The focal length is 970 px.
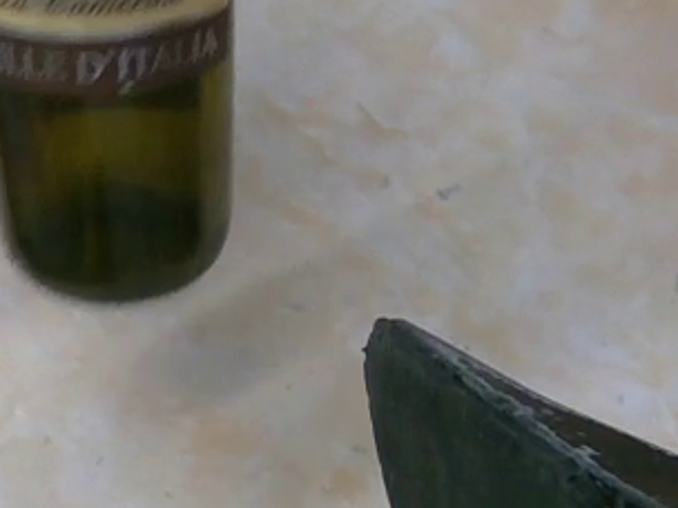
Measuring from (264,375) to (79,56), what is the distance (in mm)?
177

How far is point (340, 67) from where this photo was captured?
1.465 ft

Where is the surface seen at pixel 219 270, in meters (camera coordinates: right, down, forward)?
(-0.049, 0.007, 0.395)

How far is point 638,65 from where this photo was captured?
1.496ft

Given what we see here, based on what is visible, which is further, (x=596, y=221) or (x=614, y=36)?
(x=614, y=36)

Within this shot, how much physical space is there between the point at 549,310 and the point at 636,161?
0.08m

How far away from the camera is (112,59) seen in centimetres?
23.4

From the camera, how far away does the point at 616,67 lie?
1.494 ft

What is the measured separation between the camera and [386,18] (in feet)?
1.51

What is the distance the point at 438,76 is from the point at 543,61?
4.6 cm

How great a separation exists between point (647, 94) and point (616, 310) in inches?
4.14

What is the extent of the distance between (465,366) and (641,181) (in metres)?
0.32

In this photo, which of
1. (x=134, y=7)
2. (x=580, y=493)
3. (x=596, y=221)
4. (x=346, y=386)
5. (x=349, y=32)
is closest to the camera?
(x=580, y=493)

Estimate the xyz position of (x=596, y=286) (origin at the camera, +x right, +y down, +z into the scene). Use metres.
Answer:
(0.095, 0.012, 0.405)

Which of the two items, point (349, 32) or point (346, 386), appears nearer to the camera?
point (346, 386)

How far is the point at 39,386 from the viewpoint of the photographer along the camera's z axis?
0.37 m

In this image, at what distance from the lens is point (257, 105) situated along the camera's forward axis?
1.422 feet

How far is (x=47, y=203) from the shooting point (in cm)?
26.1

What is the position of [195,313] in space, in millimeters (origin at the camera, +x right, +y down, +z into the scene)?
(-58, 24, 386)

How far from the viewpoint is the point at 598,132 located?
439mm

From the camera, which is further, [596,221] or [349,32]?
[349,32]

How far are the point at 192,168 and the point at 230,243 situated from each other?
13.5 cm

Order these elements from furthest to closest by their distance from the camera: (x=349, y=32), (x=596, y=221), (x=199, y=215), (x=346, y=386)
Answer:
(x=349, y=32) > (x=596, y=221) > (x=346, y=386) > (x=199, y=215)
